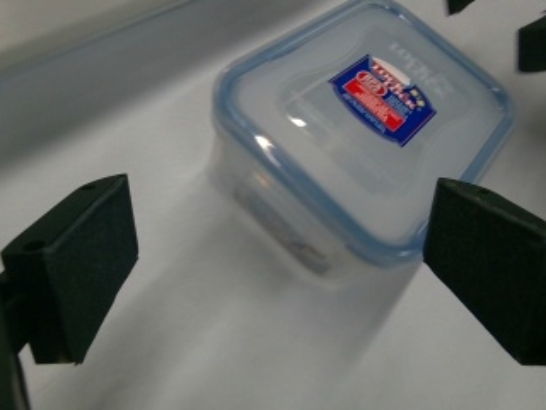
relative depth point (41, 128) wrt point (418, 202): 1 inch
depth of point (367, 29): 6 inches
point (164, 151) observed depth: 6 inches
point (430, 308) camera depth: 7 inches
point (70, 139) distance from lens: 6 inches
